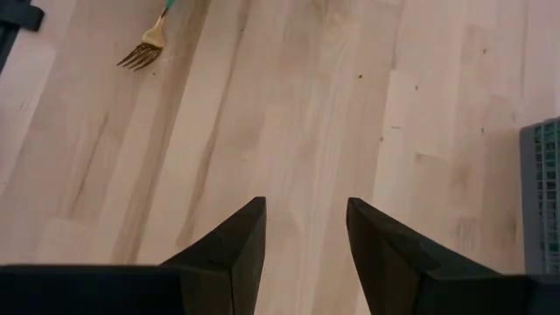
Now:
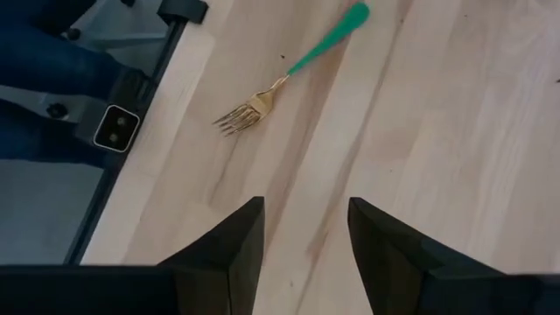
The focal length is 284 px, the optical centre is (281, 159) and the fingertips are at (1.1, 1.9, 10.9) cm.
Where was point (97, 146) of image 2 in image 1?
out of view
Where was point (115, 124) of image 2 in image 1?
out of view
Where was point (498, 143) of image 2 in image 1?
[323, 129]
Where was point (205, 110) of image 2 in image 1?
[54, 121]
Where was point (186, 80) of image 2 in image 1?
[26, 94]
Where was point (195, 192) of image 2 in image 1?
[52, 208]
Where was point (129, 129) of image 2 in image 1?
out of view
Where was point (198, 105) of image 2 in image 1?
[45, 118]
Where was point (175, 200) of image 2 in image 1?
[28, 221]
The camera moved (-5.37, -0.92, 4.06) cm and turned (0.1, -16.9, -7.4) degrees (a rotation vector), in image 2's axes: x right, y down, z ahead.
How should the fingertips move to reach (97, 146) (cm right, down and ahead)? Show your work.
In image 1: out of view, so can't triangulate
Depth by eye ≈ 28.2 cm
Right of the camera ≈ -18.5 cm
Down from the camera ≈ -1.3 cm
From the fingertips = (right, down, depth) - fingertips = (-18.5, -1.3, 28.2) - (1.1, 1.9, 10.9) = (-19.6, -3.2, 17.3) cm
Between the fingers? no
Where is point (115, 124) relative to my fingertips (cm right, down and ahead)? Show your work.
In image 1: out of view, so can't triangulate
Depth by eye ≈ 28.8 cm
Right of the camera ≈ -17.1 cm
Down from the camera ≈ -3.6 cm
From the fingertips = (right, down, depth) - fingertips = (-17.1, -3.6, 28.8) - (1.1, 1.9, 10.9) = (-18.2, -5.5, 17.9) cm
Between the fingers? no
